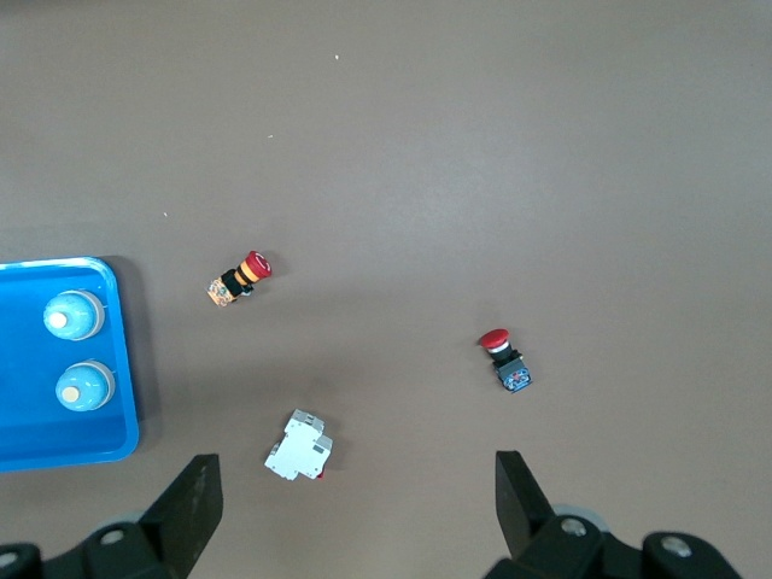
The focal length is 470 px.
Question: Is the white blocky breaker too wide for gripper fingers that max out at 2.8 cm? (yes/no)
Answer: Yes.

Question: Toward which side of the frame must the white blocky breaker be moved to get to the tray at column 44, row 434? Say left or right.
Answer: left

